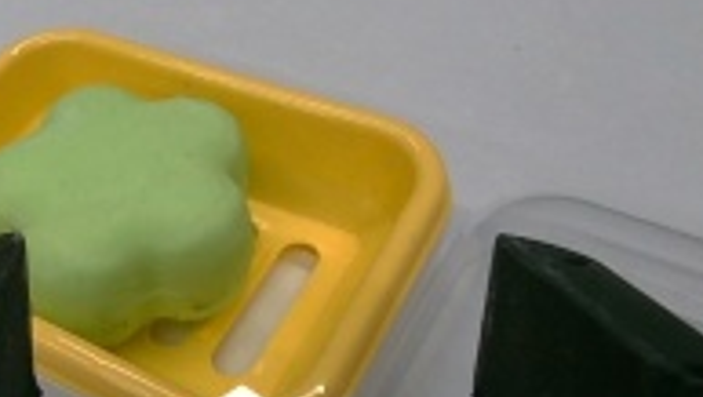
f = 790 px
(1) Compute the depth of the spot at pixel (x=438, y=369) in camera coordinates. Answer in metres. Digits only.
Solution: 0.187
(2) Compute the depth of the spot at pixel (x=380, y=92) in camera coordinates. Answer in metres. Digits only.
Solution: 0.256
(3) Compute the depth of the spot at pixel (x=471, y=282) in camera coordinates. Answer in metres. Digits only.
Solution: 0.205
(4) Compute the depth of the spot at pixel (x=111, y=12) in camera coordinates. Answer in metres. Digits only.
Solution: 0.284
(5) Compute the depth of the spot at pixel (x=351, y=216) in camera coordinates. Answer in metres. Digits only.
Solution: 0.203
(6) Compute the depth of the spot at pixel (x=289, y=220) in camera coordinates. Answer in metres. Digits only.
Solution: 0.206
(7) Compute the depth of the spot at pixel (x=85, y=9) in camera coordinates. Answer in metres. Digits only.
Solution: 0.286
